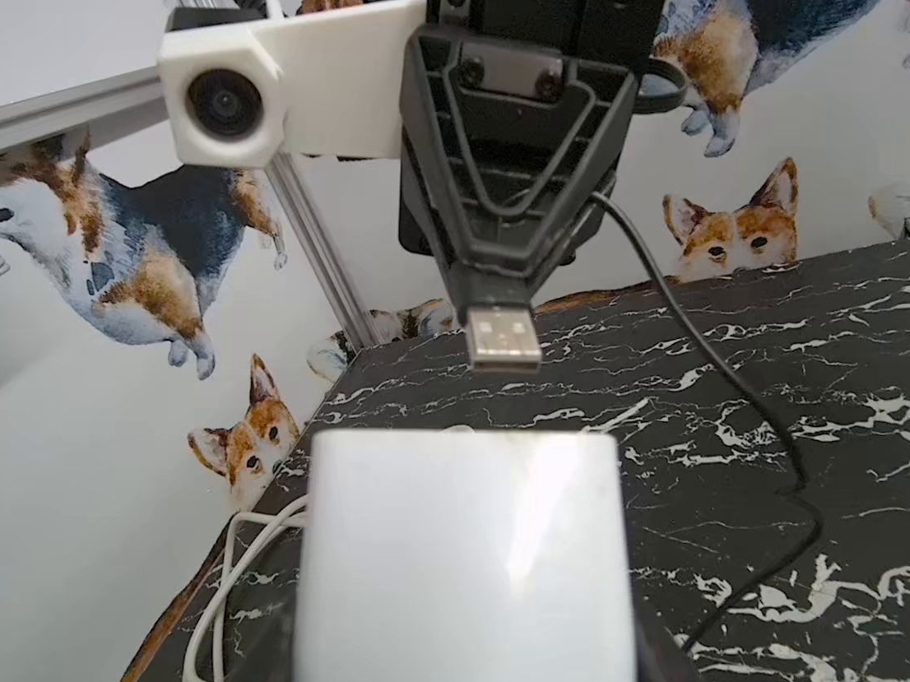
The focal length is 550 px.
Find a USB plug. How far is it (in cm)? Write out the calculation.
Pixel: (501, 337)
Endpoints: (466, 336), (536, 336)
Size in the image = 536 - 466 = 70 px
Actual size ≈ 1.3 cm
Depth = focal length × actual size / size in the image = 550 × 1.3 / 70 = 10.2 cm
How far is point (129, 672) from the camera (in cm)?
49.5
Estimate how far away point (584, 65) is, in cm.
14.3
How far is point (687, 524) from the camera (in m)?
0.406
